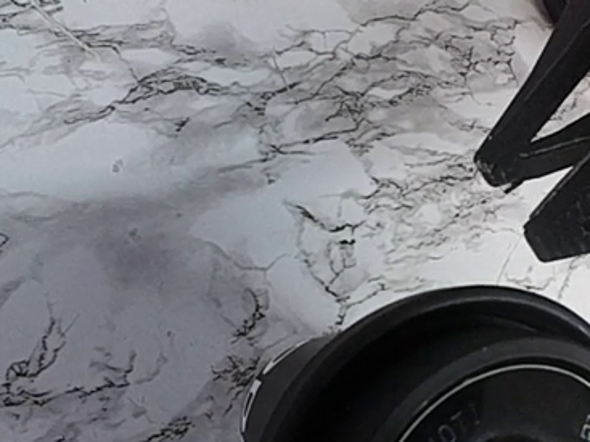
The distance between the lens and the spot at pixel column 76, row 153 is 0.20 meters.
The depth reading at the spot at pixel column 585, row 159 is 0.13 meters.
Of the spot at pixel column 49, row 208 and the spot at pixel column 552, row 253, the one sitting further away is the spot at pixel column 49, row 208.
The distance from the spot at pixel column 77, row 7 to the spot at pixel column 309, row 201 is 0.14 meters.
